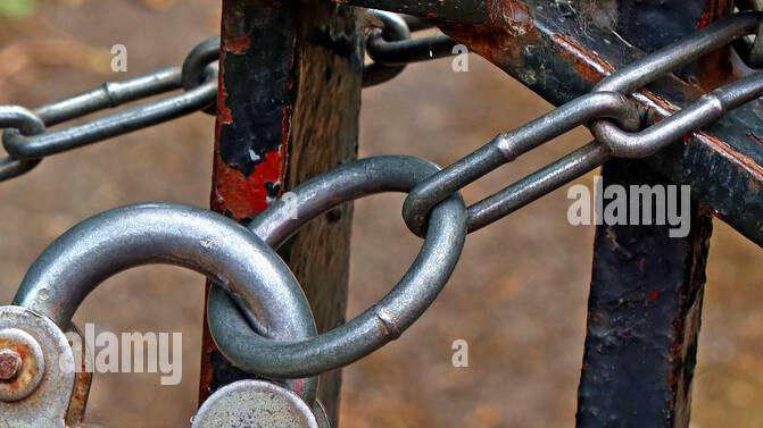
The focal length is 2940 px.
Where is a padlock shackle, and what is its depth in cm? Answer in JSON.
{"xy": [175, 249], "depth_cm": 43.0}
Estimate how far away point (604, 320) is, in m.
0.45
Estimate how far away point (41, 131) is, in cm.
50.0
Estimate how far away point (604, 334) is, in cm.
44.8
